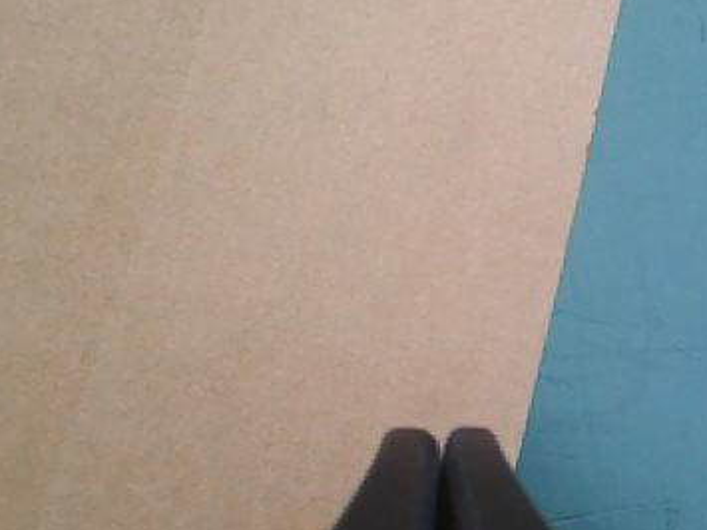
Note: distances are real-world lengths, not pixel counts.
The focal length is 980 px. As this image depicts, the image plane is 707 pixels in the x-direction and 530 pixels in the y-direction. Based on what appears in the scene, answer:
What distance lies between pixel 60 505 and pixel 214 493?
34mm

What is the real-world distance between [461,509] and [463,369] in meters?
0.129

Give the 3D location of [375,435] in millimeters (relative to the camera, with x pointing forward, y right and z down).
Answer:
(224, 5, 39)

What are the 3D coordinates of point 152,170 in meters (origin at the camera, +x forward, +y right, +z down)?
(0.242, -0.048, -0.023)

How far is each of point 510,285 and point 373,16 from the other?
0.076 meters

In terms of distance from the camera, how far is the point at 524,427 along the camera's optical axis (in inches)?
8.72

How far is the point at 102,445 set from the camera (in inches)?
9.05

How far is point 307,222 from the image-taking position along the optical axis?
0.774ft

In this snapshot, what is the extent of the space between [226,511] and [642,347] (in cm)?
10.1

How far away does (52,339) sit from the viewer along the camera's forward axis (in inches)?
9.29

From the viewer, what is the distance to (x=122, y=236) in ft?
0.786

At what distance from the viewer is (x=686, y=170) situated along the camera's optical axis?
22.9 centimetres

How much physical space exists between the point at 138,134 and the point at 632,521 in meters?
0.147

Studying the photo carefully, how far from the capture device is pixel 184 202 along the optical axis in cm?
24.0

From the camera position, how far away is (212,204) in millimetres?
239

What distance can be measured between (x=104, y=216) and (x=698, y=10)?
6.02 inches

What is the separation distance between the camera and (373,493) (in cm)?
10.0

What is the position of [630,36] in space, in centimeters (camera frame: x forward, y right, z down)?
(23.7, 6.8, -5.6)
